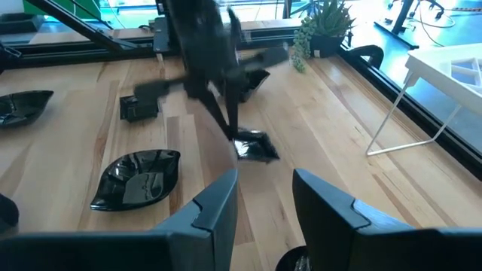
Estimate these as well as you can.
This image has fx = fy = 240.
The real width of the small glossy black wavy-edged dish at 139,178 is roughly 0.094 m.
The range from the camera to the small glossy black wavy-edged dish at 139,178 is 0.304 m.
